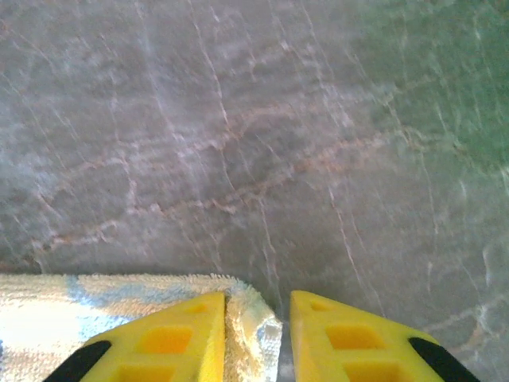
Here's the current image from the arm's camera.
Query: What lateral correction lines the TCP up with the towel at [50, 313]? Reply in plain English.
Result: Measured left/right from the fingertips, the towel at [50, 313] sits 6.4 centimetres left.
